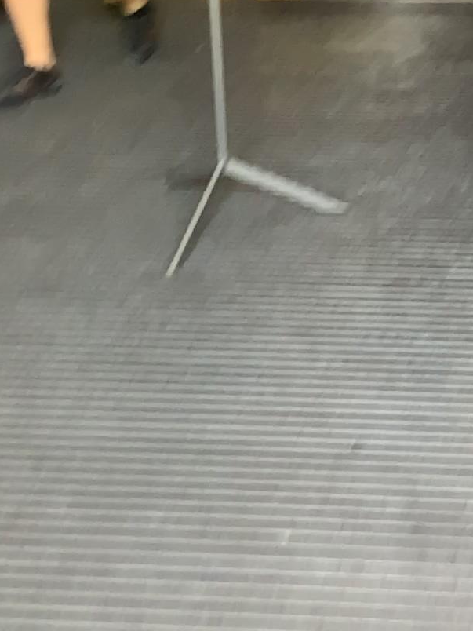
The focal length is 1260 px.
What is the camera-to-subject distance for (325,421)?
8.02 feet

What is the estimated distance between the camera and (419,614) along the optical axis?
2.00 metres

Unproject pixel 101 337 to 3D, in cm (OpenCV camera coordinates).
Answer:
(-29, 5, 274)

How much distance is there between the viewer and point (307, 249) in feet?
9.94

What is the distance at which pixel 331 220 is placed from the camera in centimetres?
315

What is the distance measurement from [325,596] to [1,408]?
82 centimetres

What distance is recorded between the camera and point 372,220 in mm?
3143

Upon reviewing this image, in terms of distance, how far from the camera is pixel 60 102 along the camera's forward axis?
393cm

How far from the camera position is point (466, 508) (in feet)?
7.20

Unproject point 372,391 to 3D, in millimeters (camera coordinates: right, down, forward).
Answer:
(270, 149, 2517)

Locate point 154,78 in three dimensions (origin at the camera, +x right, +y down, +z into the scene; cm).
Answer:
(-27, -77, 407)

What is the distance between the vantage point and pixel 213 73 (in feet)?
10.3

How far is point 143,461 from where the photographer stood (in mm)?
2372
